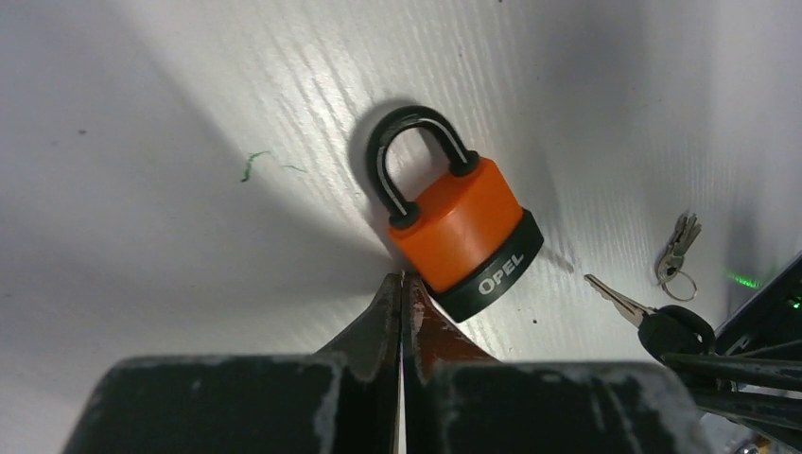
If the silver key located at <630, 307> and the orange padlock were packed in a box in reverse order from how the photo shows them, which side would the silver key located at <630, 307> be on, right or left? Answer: left
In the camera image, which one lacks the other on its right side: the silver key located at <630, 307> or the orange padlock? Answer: the silver key
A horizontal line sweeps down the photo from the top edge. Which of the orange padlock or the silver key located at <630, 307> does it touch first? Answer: the orange padlock
